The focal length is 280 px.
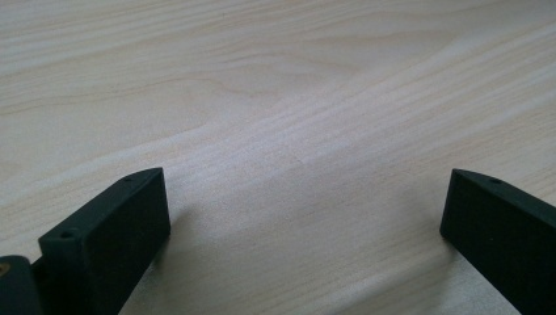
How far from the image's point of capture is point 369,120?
14.8 cm

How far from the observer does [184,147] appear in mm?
139

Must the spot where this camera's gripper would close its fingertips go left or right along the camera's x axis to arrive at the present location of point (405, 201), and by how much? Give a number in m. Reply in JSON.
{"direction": "right", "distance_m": 0.047}

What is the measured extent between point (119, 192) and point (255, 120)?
85 millimetres

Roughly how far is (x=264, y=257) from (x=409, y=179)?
0.248ft

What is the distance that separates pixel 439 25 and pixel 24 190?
249 millimetres

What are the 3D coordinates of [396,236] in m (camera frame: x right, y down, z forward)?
(0.050, 0.034, 0.119)

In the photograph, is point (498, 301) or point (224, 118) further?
point (224, 118)

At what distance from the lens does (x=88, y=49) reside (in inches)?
6.80

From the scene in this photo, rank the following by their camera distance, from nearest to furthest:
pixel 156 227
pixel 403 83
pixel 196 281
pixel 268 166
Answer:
1. pixel 156 227
2. pixel 196 281
3. pixel 268 166
4. pixel 403 83

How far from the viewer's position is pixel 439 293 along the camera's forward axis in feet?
0.352

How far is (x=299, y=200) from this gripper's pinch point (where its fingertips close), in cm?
1.9

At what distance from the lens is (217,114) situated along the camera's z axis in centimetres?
14.9

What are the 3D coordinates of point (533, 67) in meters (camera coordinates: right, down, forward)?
(0.150, -0.052, 0.165)

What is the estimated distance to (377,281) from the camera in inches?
4.34

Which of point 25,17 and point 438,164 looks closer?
point 438,164

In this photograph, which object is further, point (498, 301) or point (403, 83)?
point (403, 83)

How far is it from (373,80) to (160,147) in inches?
4.74

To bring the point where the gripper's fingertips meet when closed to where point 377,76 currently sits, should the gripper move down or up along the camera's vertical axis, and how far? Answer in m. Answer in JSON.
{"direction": "up", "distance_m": 0.053}

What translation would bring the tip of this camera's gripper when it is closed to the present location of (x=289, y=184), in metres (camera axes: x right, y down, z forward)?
(-0.005, 0.006, 0.018)

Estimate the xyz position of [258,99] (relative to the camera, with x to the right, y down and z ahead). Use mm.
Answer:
(-10, -31, 154)

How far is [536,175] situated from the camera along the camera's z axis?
133 mm

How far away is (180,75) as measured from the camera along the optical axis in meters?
0.162

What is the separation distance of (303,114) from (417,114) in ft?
0.199

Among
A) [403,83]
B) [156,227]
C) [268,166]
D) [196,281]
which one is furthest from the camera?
[403,83]

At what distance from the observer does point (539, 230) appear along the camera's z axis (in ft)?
0.207

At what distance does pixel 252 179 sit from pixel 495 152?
0.120 metres
